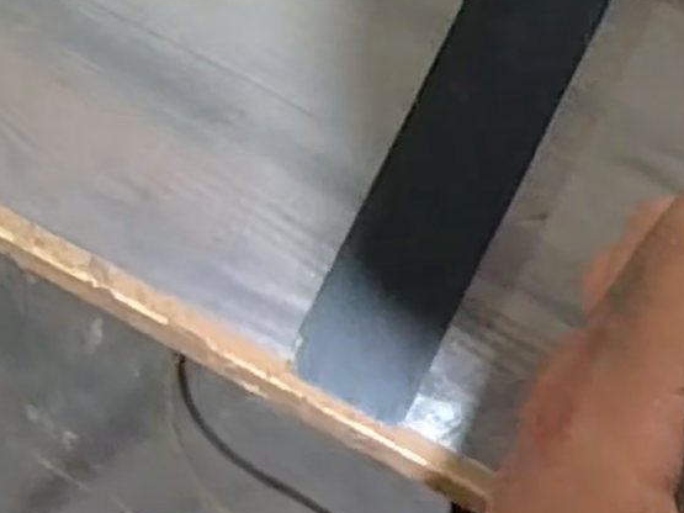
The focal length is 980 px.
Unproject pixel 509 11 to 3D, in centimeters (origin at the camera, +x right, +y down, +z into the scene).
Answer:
(6.9, -10.1, 39.6)

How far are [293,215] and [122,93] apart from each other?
3.80 inches

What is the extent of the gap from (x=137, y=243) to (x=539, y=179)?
0.18 meters

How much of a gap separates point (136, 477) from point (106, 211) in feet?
3.16

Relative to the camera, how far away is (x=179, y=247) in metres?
0.43

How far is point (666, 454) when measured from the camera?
18.3cm

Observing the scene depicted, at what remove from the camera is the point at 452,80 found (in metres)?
0.40

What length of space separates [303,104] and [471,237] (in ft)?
0.30

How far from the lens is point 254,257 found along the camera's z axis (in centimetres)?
42.9

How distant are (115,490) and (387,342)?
3.349 ft

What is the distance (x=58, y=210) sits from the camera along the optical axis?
1.446 feet

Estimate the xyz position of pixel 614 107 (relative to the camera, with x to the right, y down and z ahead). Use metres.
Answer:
(0.114, -0.062, 0.406)

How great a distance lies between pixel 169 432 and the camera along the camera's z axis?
1267 mm

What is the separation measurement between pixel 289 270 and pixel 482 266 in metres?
0.08

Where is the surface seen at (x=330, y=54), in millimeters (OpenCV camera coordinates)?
(-5, -87, 417)

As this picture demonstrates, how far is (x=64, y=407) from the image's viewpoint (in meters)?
1.35

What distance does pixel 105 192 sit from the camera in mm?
439

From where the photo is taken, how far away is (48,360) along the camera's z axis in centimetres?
134.4
